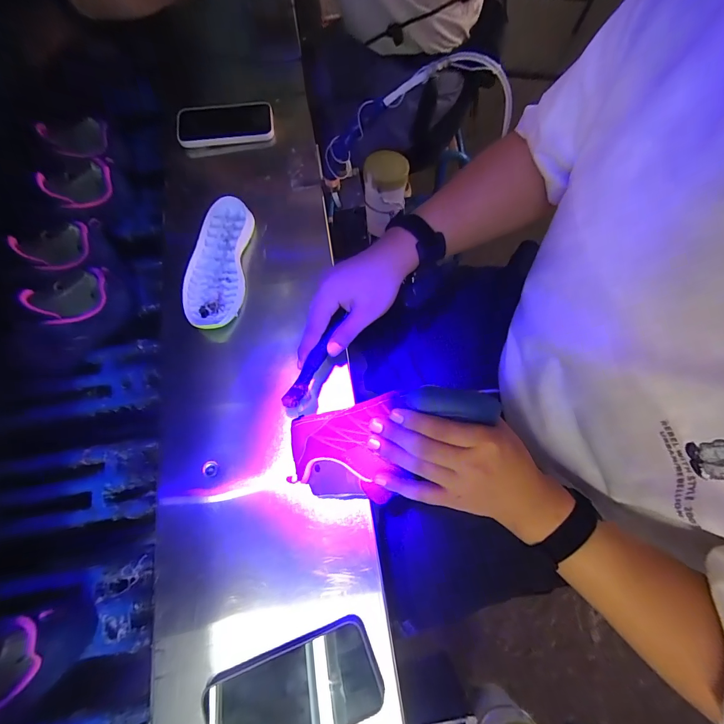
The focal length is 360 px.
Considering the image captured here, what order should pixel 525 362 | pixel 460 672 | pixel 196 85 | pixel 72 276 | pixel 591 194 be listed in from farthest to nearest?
pixel 460 672 > pixel 196 85 > pixel 72 276 > pixel 525 362 > pixel 591 194

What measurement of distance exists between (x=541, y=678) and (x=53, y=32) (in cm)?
175.1

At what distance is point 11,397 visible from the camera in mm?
501

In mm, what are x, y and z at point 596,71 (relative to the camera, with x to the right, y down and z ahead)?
(197, -244, 305)

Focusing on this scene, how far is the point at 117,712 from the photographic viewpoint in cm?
38.8

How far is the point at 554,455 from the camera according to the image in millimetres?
377

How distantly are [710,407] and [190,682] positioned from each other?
0.504m

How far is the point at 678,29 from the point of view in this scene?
9.11 inches

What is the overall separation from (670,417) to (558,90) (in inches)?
12.50

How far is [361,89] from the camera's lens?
747mm

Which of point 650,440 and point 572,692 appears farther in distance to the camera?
point 572,692

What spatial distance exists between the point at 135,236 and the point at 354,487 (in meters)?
0.541

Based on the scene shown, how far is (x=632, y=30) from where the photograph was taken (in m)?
0.266

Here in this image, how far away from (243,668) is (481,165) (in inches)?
23.21

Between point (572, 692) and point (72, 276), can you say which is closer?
point (72, 276)

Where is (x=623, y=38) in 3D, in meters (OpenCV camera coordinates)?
(0.198, -0.245, 0.275)

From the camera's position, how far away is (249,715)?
13.43 inches

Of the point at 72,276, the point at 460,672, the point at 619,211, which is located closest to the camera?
the point at 619,211

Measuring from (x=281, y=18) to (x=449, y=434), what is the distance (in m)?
0.854

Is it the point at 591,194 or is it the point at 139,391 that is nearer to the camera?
the point at 591,194

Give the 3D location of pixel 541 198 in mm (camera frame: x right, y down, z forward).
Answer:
(212, -193, 428)

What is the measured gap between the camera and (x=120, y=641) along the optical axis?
0.405 m

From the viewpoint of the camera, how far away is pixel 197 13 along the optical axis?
0.627 m
